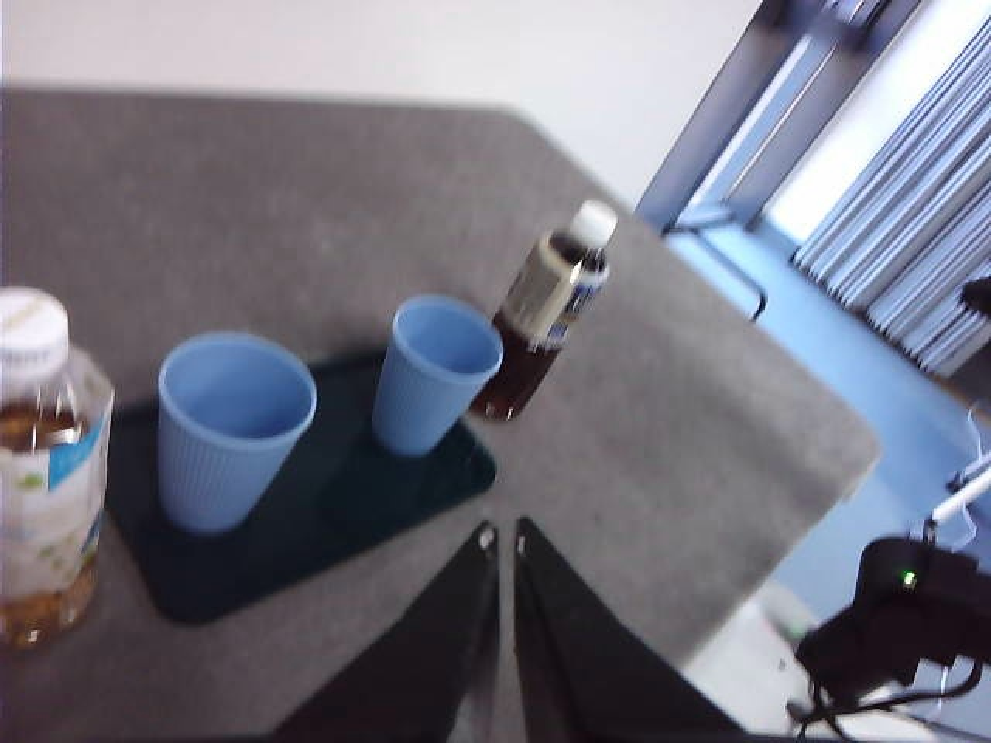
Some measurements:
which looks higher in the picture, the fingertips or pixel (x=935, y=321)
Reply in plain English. Pixel (x=935, y=321) is higher in the picture.
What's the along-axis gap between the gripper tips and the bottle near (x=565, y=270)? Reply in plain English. Ignoring sideways offset, the bottle near (x=565, y=270) is ahead of the fingertips along the tool axis by 0.409 meters.
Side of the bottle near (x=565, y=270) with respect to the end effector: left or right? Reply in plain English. To bring the tool in line with the bottle near (x=565, y=270), nudge it right.
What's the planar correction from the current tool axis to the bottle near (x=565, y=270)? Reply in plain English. In the tool frame, pointing the fingers straight at the bottle near (x=565, y=270) calls for a shift of 0.042 meters to the right and 0.040 meters down.
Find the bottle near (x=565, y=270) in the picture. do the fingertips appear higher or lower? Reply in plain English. The fingertips are lower in the picture.
